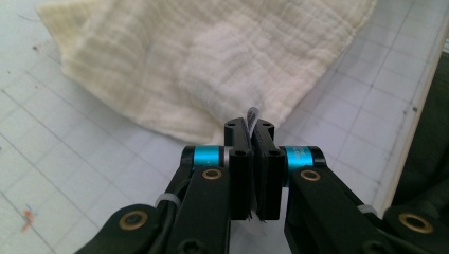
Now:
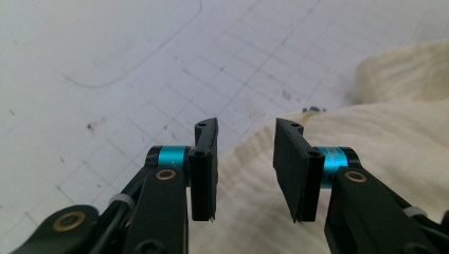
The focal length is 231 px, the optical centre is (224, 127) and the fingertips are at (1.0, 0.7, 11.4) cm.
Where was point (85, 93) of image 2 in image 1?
[34, 25]
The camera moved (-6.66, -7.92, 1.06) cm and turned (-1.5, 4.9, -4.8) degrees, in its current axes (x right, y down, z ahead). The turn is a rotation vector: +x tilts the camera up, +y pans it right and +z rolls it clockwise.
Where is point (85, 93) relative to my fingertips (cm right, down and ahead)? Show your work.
In image 1: (34, 25)
Lens distortion: small
Corrected for the turn = (34, 25) rotated by (1.5, -4.9, 4.8) degrees = (6, -9)
Shift in y = -9 − 93 = -102 px
Pixels from centre = -9 − 127 = -136 px
Depth = (focal length × move down − pixels from centre × move ahead) ÷ shift = (231 × (-7.92) − (-136) × 1.06) ÷ (-102) = (-1829.52 − (-144.16)) ÷ (-102) = -1685.36 ÷ (-102) = 16.5 cm
Right of the camera = (x − centre x) × depth ÷ focal length = (85 − 224) × 16.5 ÷ 231 = -9.9 cm
Down from the camera = (y − centre y) × depth ÷ focal length = (93 − 127) × 16.5 ÷ 231 = -2.4 cm
From the fingertips = (right, down, depth) − fingertips = (-9.9, -2.4, 16.5) − (1.0, 0.7, 11.4) = (-10.9, -3.1, 5.1) cm
Between the fingers? no
